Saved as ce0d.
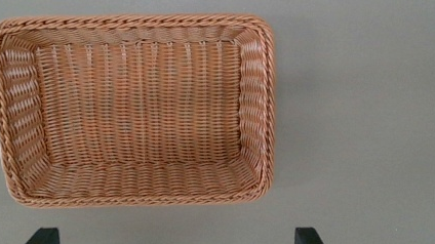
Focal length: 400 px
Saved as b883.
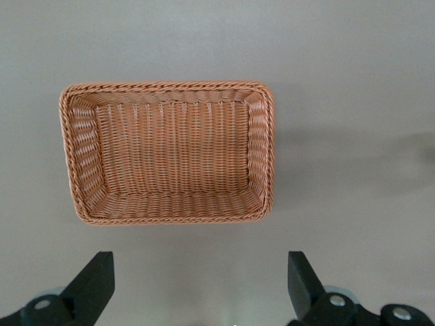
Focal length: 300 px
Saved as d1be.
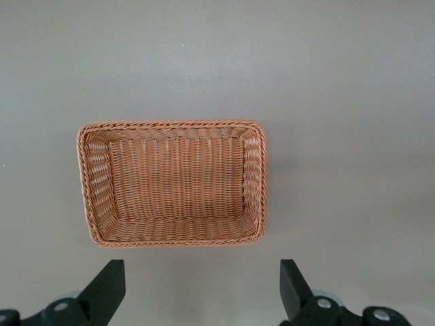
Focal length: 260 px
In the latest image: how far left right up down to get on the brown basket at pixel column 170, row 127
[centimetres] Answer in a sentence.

Getting the TCP in line with the brown basket at pixel column 170, row 127 takes 7.8 centimetres to the left and 10.4 centimetres up.

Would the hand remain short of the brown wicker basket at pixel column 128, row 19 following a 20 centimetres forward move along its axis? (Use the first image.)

Yep

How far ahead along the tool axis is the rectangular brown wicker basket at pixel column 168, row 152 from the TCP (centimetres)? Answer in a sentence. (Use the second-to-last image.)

The approach depth from the fingertips to the rectangular brown wicker basket at pixel column 168, row 152 is about 38.5 centimetres.

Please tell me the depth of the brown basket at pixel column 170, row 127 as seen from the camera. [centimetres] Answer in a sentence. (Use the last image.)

The range from the camera to the brown basket at pixel column 170, row 127 is 47.8 centimetres.

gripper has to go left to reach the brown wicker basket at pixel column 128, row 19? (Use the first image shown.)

Yep

